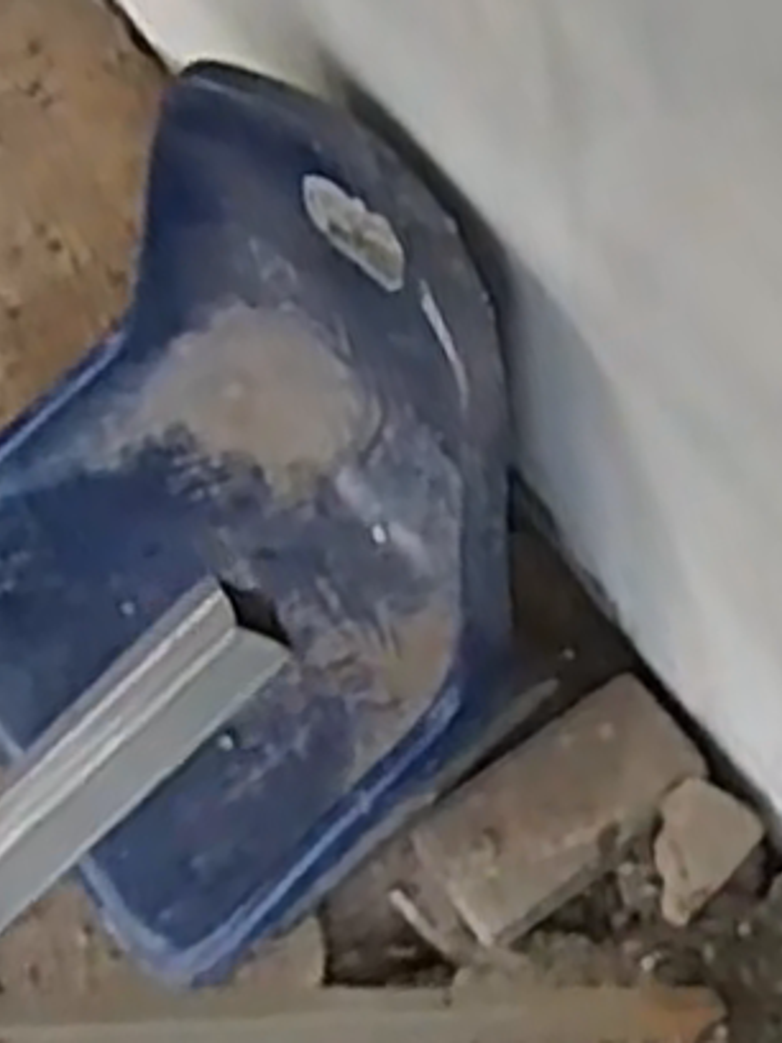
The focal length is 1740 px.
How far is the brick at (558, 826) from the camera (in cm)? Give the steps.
Edge pixels: (447, 898), (678, 726)
Physical span ≈ 21.8 cm
Span in the image = sqrt((678 - 447)^2 + (898 - 726)^2) = 288 px
Depth = focal length * physical span / span in the image = 1740 * 21.8 / 288 = 131.7 cm
